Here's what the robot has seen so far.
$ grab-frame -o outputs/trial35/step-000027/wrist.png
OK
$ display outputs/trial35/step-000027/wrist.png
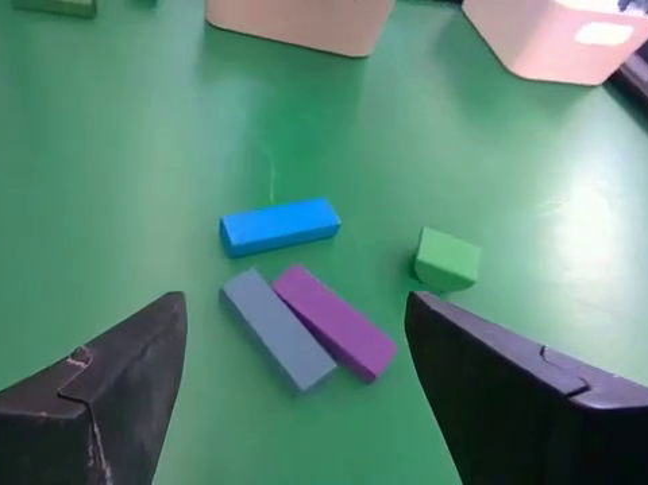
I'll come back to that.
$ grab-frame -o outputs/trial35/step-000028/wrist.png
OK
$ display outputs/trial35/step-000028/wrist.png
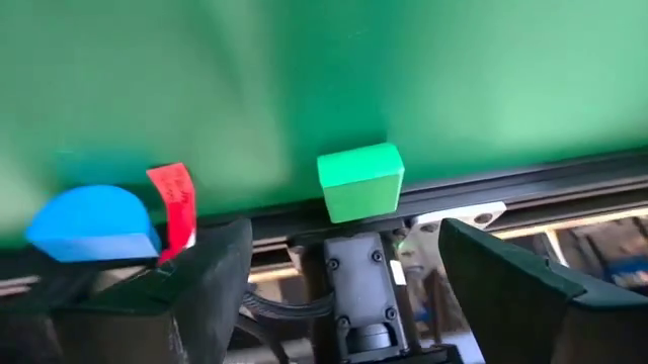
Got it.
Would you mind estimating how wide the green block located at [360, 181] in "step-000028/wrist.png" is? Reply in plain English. 3.5 cm, roughly.
